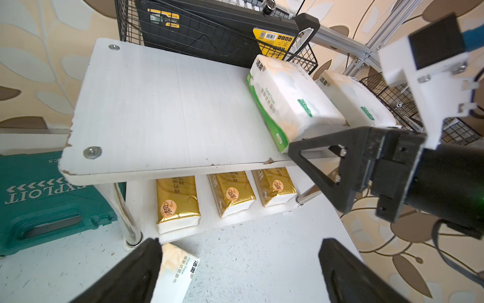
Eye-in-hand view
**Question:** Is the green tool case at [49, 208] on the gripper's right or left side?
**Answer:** Left

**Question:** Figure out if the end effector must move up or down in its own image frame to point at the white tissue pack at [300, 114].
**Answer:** Up

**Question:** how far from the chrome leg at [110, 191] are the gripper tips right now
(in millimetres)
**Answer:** 149 millimetres

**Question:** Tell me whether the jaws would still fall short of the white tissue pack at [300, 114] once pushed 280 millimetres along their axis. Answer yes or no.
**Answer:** No

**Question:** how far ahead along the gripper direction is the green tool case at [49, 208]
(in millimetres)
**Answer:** 186 millimetres

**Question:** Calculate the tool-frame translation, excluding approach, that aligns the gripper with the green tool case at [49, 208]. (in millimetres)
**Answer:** 378 millimetres left, 157 millimetres down

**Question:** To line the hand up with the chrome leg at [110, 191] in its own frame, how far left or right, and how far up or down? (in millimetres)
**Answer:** 130 millimetres left, 20 millimetres down

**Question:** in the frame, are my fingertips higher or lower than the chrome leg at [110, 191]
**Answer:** Lower

